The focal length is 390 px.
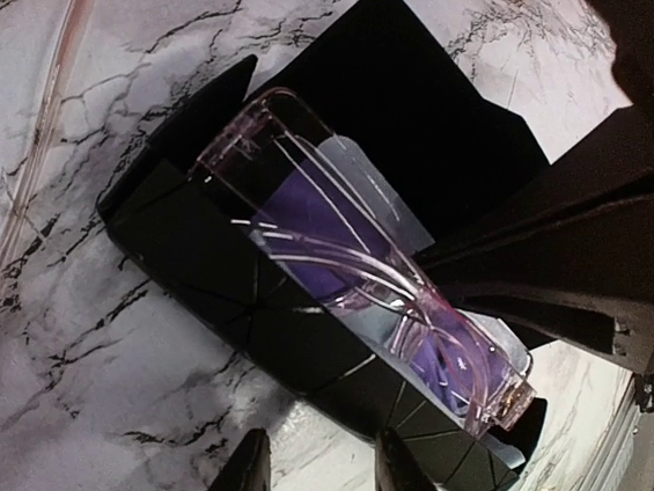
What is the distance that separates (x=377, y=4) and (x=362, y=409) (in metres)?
0.10

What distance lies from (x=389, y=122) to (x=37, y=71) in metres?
0.10

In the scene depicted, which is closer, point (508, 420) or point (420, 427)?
point (420, 427)

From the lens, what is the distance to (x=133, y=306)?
0.303 ft

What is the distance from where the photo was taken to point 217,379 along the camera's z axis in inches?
4.00

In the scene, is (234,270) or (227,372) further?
(227,372)

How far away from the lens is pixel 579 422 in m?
0.21

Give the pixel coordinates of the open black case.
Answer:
(184, 269)

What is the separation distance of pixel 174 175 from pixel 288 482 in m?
0.10

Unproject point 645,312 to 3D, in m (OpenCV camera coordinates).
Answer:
(0.055, 0.012, 0.051)

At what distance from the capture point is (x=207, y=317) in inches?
3.06

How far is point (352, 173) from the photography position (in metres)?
0.11

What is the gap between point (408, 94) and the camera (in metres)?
0.10

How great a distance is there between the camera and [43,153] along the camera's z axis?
0.269 ft

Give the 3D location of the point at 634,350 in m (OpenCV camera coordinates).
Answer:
(0.075, 0.026, 0.073)

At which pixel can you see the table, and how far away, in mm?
(34, 396), 76 mm

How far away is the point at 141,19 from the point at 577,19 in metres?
0.40

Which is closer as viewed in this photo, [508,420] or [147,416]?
[147,416]

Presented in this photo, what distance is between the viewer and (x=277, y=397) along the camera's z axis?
0.362ft

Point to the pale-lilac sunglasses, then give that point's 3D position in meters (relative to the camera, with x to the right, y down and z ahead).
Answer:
(345, 269), at (0.005, 0.006, 0.103)
